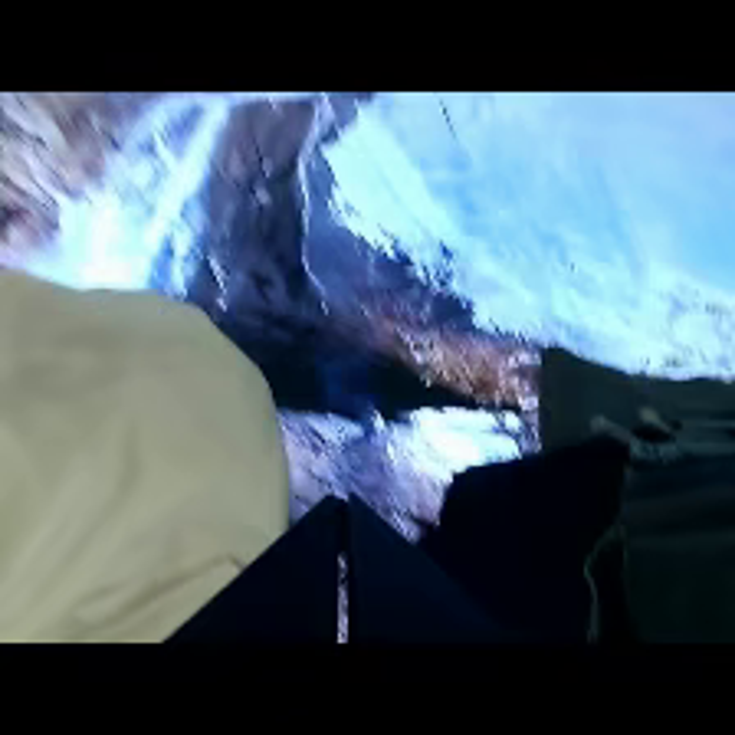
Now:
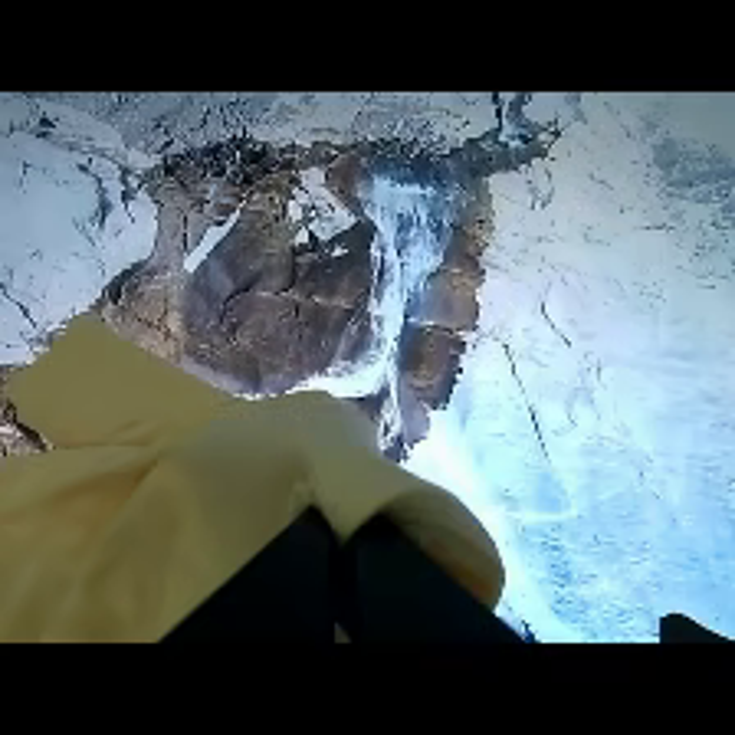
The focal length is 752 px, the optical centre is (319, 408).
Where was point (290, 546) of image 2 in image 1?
on the gripper
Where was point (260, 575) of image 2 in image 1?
on the gripper
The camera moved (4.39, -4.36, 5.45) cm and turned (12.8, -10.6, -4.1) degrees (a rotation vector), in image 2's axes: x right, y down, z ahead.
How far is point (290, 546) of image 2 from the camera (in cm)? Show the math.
In image 1: it moves with the camera, so can't triangulate
Depth by eye ~ 16.0 cm
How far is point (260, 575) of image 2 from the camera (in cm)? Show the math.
In image 1: it moves with the camera, so can't triangulate
Depth by eye ~ 14.7 cm
